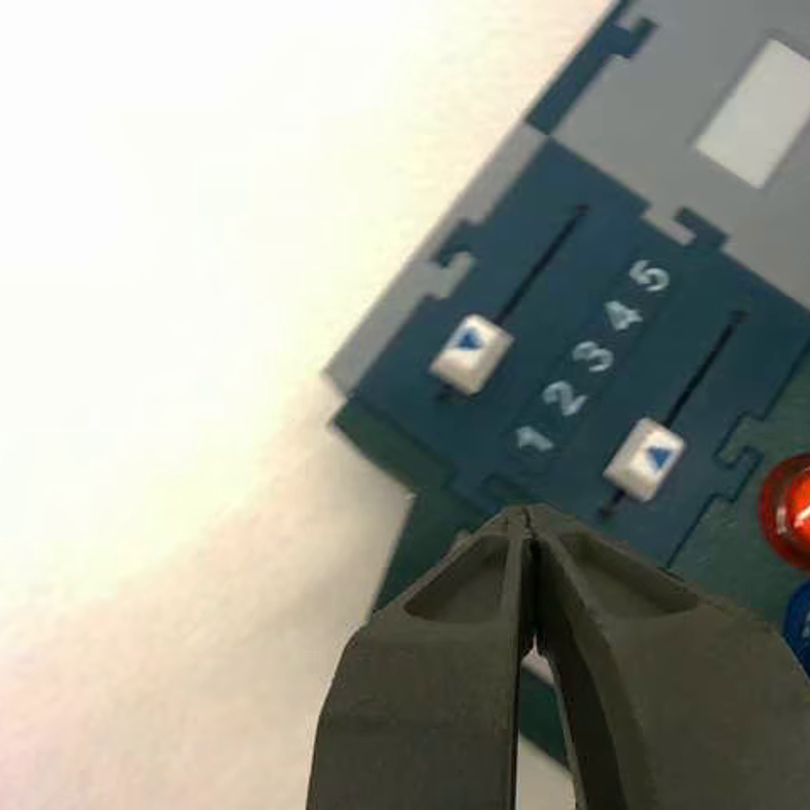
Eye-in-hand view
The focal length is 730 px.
What's the grasp width for the top slider (cm)? No need to be exact. Digits only. 2
